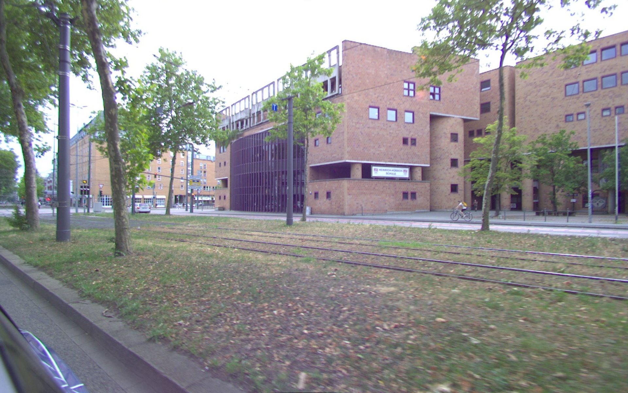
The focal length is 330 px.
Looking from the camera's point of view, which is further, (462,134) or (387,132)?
(462,134)

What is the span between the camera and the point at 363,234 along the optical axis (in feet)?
45.3

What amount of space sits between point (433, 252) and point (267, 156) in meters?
39.8

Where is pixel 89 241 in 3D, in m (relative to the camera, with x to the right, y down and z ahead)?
(-7.20, 1.47, 10.68)

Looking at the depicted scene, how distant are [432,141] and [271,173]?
2256cm

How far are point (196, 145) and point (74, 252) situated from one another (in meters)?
28.4

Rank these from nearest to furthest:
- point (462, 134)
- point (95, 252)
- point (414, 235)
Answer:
point (95, 252)
point (414, 235)
point (462, 134)

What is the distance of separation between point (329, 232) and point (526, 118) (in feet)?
141

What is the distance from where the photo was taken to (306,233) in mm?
15305

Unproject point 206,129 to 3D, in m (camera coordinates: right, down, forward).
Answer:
(-9.23, -5.81, 29.45)

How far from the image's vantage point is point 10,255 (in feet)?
26.9

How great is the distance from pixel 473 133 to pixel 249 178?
35.2 m

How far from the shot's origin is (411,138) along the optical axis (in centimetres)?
4080

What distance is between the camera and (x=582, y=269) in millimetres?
6785

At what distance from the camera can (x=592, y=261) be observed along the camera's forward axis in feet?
24.5

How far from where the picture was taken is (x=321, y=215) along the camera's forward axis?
134ft

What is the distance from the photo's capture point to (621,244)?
9770 millimetres

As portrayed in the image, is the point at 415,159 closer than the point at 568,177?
No

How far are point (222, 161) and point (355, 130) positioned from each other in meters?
35.6

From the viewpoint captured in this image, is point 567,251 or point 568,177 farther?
point 568,177

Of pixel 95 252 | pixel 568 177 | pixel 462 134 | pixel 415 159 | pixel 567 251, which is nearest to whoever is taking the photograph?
pixel 95 252

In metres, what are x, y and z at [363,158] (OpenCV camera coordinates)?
(6.46, -4.28, 38.44)

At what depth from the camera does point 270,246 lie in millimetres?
10730
